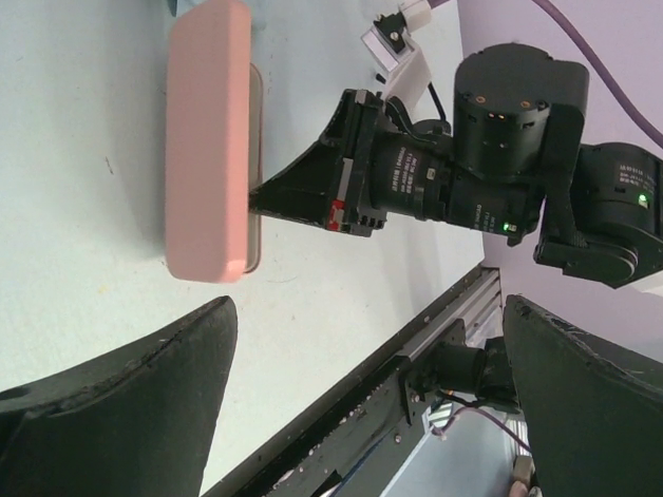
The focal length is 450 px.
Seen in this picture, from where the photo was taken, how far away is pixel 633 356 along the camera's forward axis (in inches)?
3.42

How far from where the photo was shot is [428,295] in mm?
628

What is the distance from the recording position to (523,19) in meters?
0.716

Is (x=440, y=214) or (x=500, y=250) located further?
(x=500, y=250)

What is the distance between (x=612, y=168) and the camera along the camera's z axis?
0.263 meters

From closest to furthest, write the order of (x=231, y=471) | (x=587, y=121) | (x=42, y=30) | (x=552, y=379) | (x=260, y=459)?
(x=552, y=379), (x=42, y=30), (x=231, y=471), (x=260, y=459), (x=587, y=121)

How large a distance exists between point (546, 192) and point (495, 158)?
0.040m

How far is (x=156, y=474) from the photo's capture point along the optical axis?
9.7 centimetres

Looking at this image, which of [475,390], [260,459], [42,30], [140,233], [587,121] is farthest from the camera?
[587,121]

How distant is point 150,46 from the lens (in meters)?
0.308

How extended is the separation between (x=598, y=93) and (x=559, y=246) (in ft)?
1.842

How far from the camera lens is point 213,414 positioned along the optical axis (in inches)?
5.12

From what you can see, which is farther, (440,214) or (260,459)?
(260,459)

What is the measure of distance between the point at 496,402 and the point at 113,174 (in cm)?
49.1

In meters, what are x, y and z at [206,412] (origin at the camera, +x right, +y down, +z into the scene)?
(-0.033, 0.044, 0.124)

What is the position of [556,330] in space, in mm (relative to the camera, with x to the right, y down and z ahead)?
(54, 20, 103)

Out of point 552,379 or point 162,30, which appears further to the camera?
point 162,30

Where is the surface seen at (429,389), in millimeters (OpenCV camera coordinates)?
(131, 190, 597)

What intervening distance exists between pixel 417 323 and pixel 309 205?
0.330 metres

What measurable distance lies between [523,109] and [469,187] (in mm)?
67

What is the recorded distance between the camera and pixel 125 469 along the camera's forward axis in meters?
0.086

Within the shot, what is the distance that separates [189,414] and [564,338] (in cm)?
9.1

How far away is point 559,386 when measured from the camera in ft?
0.327
